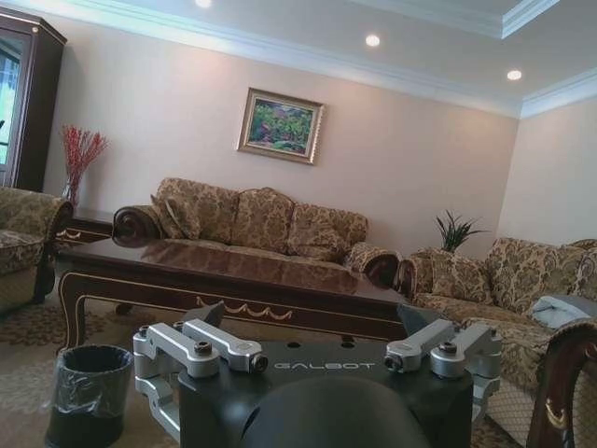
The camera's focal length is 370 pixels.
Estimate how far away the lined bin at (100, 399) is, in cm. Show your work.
Real span ≈ 21.3 cm
Endpoints: (54, 392), (125, 403)
Span in the image = √((125 − 54)² + (403 − 392)²) = 72 px
Distance from the camera = focal length × real span ÷ span in the image = 370 × 21.3 ÷ 72 = 109.5 cm
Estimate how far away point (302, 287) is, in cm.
173.9
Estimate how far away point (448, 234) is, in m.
3.749
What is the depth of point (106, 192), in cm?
362.3
